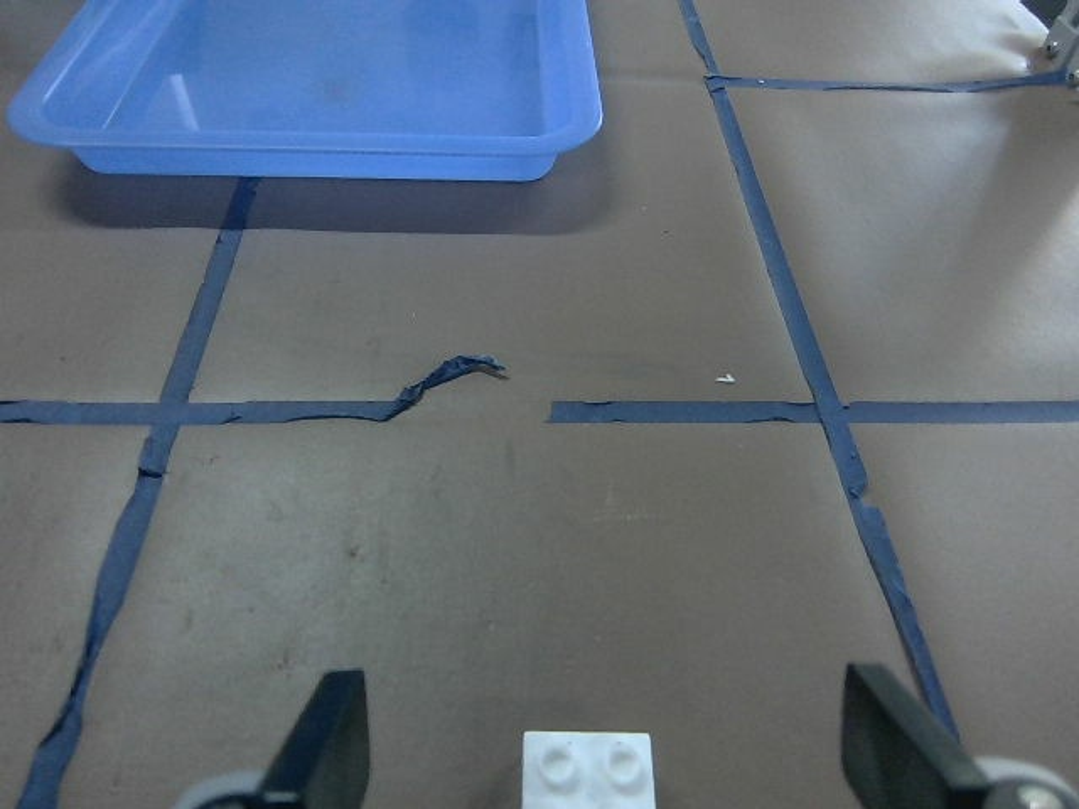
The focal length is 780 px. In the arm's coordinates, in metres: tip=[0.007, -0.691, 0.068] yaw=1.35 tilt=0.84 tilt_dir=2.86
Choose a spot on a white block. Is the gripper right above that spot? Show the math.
White block: pixel (570, 771)
Going straight down, the gripper lands at: (583, 751)
Error right in the picture ≈ -0.003 m
Error up in the picture ≈ -0.004 m
Picture right, in the arm's axes = (cos(yaw), sin(yaw)) = (cos(1.35), sin(1.35)) = (0.219, 0.976)
Picture up, in the arm's axes = (-sin(yaw), cos(yaw)) = (-0.976, 0.219)
Move = error right × picture right + error up × picture up = -0.003 × (0.219, 0.976) + (-0.004) × (-0.976, 0.219) = (0.003, -0.004) m
Goal = tip + move = (0.007, -0.691) + (0.003, -0.004) = (0.010, -0.695) m
Distance to move = √(0.003² + (-0.004)²) = 0.005 m
Lined up (within 0.02 m)? 0.005 < 0.02, so yes
